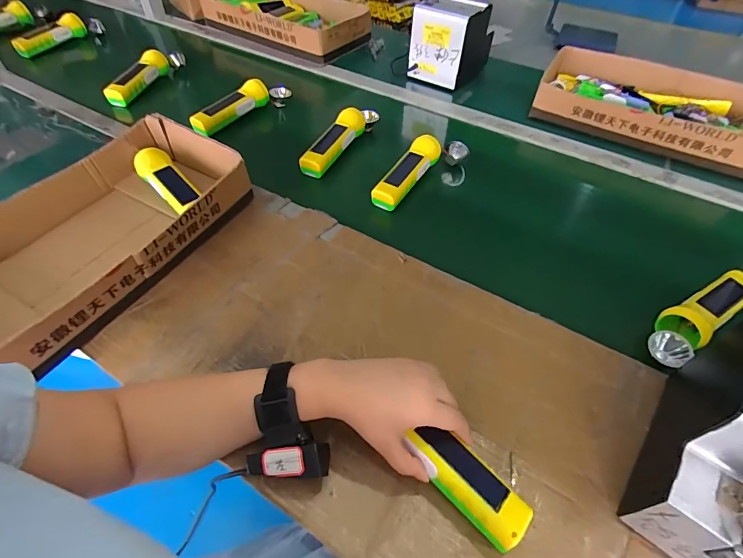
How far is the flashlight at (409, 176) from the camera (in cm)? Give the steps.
Endpoints: (435, 138), (377, 207)
Physical size ≈ 15.1 cm
Size in the image = sqrt((435 - 377)^2 + (207 - 138)^2) = 90 px
Focal length ≈ 400 px
Depth = focal length * physical size / size in the image = 400 * 15.1 / 90 = 67.1 cm
